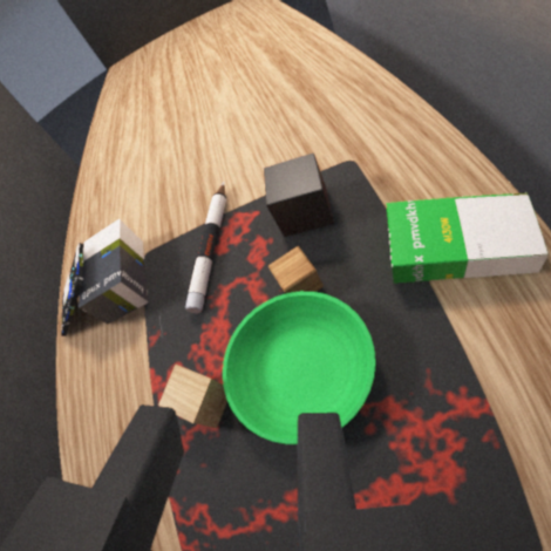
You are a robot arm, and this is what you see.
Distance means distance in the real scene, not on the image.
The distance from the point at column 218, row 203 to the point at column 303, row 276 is 14.1 centimetres.
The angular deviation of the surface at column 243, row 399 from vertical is 39 degrees.
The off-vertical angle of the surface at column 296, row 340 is 89 degrees.
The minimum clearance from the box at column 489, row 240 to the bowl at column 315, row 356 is 4.1 centimetres.
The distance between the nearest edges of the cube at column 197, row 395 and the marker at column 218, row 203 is 5.6 centimetres.
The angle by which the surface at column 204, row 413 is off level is 89 degrees.
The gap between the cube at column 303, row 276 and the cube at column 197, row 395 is 8.1 centimetres.
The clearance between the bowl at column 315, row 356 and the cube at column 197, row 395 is 0.4 centimetres.
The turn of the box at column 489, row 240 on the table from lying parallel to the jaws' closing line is 5 degrees.
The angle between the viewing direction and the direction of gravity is 35 degrees.
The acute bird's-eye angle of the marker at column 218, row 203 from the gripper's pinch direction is 85 degrees.
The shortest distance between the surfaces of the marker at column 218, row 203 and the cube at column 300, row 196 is 5.8 centimetres.
